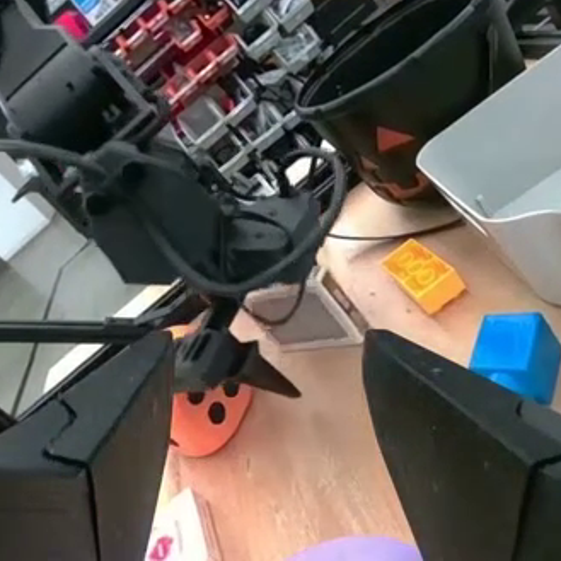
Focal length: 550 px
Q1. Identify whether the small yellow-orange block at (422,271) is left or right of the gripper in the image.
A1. right

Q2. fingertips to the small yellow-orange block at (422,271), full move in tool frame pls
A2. right by 5.5 inches, down by 3.7 inches, forward by 10.7 inches

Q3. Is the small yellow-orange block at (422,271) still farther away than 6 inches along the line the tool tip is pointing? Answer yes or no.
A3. yes

